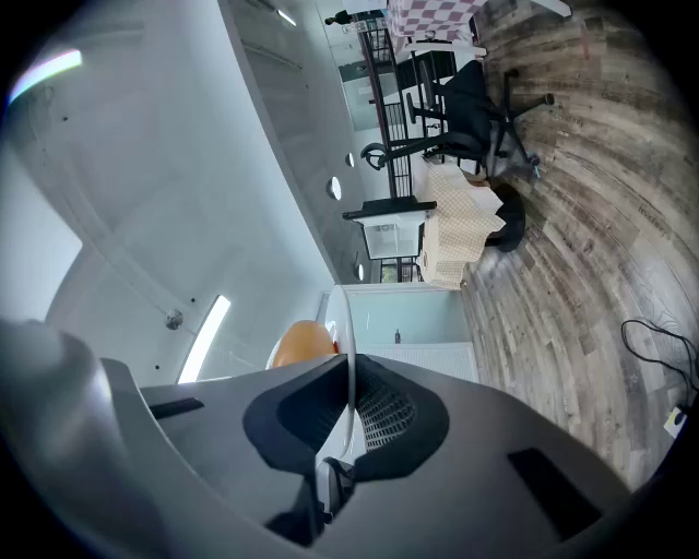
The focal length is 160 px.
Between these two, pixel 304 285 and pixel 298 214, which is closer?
pixel 298 214

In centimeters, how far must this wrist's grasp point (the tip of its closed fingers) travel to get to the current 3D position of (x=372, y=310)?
263.8

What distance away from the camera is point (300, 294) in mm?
3180

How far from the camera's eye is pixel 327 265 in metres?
2.839

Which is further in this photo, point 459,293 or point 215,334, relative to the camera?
point 459,293

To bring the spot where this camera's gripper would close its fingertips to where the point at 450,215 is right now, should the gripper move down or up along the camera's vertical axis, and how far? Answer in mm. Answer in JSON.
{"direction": "up", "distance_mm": 388}

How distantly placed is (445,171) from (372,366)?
3.612 feet

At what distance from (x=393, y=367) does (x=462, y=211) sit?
38.93 inches

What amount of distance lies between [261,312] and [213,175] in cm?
248.6

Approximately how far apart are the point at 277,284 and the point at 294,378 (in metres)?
3.750

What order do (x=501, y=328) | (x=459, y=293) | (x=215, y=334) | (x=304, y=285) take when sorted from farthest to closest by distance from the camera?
(x=304, y=285)
(x=459, y=293)
(x=215, y=334)
(x=501, y=328)

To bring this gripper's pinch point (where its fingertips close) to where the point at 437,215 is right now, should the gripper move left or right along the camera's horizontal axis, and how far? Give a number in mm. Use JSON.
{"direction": "right", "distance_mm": 477}

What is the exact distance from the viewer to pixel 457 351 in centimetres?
196.0

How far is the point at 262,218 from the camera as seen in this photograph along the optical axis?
2253 mm

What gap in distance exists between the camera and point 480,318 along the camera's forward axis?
174.8 cm

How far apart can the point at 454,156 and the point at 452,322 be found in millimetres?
2230

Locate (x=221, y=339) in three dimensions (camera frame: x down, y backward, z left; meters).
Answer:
(0.927, -2.006, 1.940)

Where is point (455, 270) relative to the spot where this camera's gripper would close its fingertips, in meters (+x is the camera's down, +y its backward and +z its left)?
(-0.097, -0.886, -0.699)

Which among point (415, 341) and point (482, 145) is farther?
point (415, 341)

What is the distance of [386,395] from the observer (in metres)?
0.072

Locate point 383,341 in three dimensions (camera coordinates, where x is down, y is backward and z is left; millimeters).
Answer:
(948, -2319, -475)

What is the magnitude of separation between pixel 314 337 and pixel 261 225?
2.756 metres

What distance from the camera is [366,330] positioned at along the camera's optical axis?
2.481m

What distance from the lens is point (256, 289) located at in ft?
9.911

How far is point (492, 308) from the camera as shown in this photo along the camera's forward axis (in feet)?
4.863

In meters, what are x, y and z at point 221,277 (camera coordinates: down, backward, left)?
(0.018, -2.333, 2.162)

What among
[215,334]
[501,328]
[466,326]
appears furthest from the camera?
[466,326]
